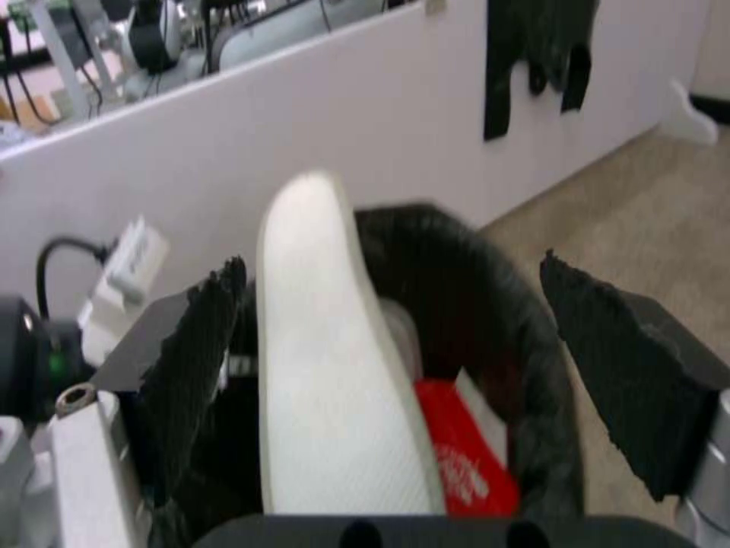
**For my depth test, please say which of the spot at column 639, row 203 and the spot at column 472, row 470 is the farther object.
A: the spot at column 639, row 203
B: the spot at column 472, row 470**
A

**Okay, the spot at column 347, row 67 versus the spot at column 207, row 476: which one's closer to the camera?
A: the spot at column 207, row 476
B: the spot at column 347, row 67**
A

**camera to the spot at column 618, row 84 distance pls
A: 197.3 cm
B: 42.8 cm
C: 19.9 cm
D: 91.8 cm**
D

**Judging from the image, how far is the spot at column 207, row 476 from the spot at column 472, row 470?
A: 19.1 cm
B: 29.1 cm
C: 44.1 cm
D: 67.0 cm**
A

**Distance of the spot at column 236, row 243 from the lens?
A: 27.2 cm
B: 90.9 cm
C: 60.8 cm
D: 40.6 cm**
C

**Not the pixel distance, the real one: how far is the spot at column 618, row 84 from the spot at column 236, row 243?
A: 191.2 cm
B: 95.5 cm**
B

